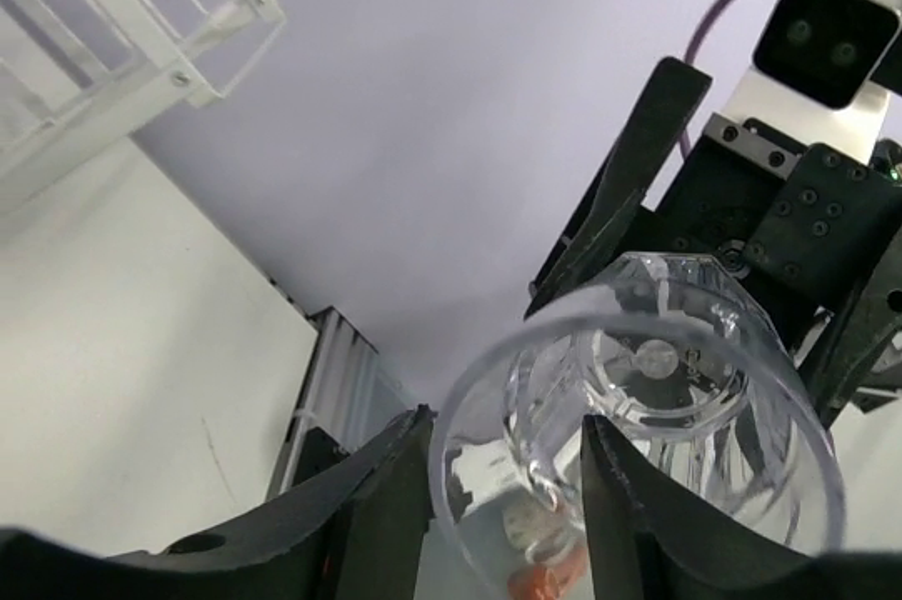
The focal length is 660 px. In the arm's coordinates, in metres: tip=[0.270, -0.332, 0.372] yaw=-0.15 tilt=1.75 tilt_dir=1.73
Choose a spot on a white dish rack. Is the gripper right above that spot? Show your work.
White dish rack: pixel (127, 17)
Where the gripper would land: (489, 432)
Error right in the picture ≈ -0.154 m
Error up in the picture ≈ 0.200 m
Picture right, in the arm's axes = (cos(yaw), sin(yaw)) = (cos(-0.15), sin(-0.15)) = (0.989, -0.149)
Picture up, in the arm's axes = (-sin(yaw), cos(yaw)) = (0.149, 0.989)
Move = error right × picture right + error up × picture up = -0.154 × (0.989, -0.149) + 0.200 × (0.149, 0.989) = (-0.123, 0.221) m
Goal = tip + move = (0.270, -0.332) + (-0.123, 0.221) = (0.147, -0.111) m
Distance to move = √((-0.123)² + 0.221²) = 0.253 m
Lined up (within 0.02 m)? 0.253 ≥ 0.02, so no
